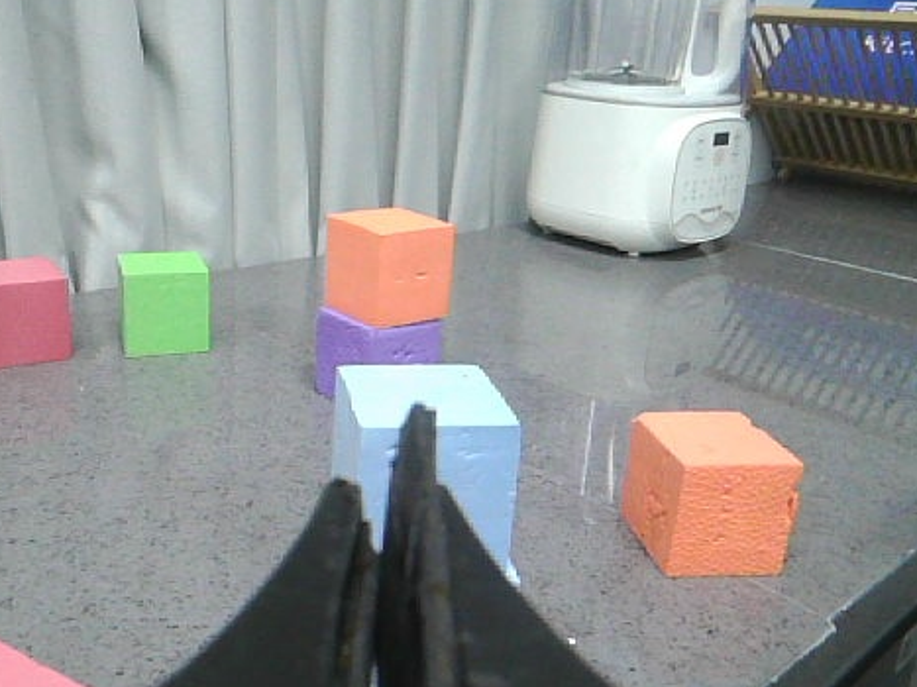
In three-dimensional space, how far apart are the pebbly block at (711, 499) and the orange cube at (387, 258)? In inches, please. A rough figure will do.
It comes to 9 in.

